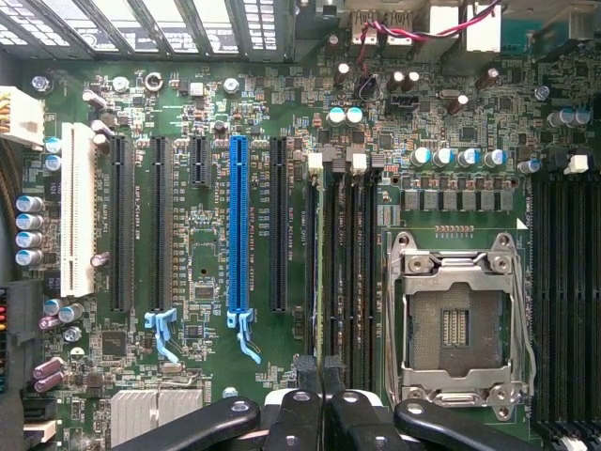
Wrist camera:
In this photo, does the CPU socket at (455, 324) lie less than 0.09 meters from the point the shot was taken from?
no
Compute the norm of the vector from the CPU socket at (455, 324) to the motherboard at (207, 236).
around 0.142 meters
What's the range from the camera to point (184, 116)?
around 0.196 meters
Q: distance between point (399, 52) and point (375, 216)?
around 0.087 meters
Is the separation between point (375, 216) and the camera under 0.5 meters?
yes
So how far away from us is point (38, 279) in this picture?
around 0.188 meters
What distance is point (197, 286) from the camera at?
around 0.196 meters
